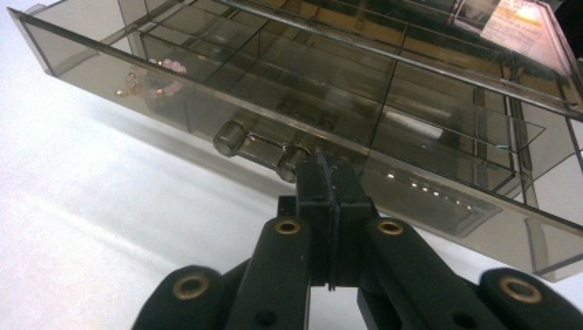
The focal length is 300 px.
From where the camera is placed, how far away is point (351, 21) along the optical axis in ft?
0.830

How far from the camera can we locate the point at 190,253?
16.7 cm

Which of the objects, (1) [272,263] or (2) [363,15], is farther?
(2) [363,15]

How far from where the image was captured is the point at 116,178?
19.0cm

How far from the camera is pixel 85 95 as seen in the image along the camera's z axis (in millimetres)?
229

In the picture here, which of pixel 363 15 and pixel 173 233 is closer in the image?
pixel 173 233

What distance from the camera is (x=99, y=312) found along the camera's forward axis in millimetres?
145

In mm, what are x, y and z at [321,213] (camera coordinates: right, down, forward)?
(8, 13, 79)

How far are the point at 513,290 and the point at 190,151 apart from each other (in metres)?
0.193

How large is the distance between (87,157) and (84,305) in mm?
96

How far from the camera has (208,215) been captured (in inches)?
7.20

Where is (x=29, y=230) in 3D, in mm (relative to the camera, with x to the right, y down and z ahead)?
(-144, 36, 163)

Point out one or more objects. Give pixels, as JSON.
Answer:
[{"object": "smoky clear drawer", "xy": [275, 131]}]

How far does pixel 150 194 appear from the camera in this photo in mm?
186

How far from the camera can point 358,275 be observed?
0.081m

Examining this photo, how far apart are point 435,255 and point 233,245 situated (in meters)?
0.131
